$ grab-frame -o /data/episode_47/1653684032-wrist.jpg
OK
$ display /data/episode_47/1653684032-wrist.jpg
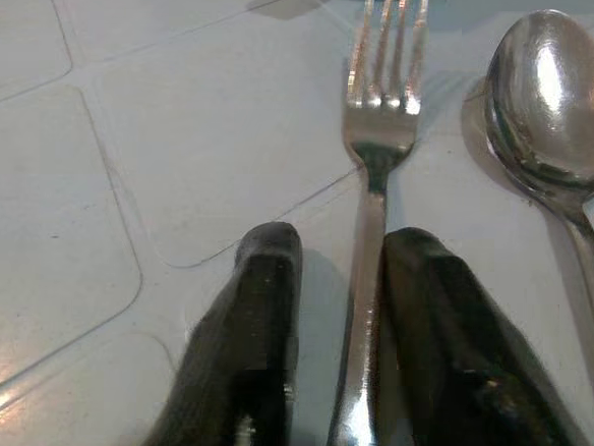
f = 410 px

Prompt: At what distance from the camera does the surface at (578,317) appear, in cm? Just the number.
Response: 9.4

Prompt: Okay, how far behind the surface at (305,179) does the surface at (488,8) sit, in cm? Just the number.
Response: 5.8

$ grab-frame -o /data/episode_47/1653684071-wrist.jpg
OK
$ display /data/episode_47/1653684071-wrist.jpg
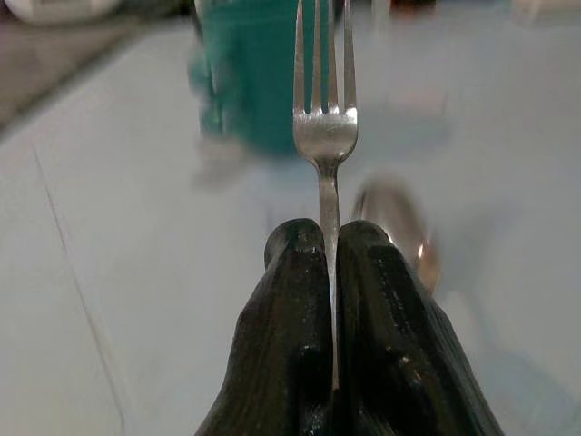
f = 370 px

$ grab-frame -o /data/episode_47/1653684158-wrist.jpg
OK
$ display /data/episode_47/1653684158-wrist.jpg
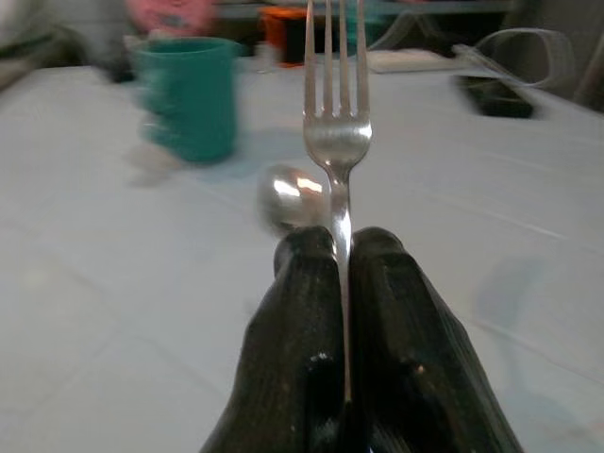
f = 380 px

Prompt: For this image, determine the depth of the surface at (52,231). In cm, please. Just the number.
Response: 26.5

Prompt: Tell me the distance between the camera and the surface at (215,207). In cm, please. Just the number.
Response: 28.7

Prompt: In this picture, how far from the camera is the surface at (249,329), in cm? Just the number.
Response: 6.6

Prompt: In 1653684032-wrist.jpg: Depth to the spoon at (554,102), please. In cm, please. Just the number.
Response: 11.5

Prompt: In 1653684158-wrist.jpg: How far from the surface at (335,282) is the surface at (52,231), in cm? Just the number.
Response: 26.4

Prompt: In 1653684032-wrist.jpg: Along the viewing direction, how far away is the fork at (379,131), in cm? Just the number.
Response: 12.9

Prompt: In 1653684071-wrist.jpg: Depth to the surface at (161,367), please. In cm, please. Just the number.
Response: 14.0

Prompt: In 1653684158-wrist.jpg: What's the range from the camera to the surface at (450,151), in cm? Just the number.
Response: 38.4

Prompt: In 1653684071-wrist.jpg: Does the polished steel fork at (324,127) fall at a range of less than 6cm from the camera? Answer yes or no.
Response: No.

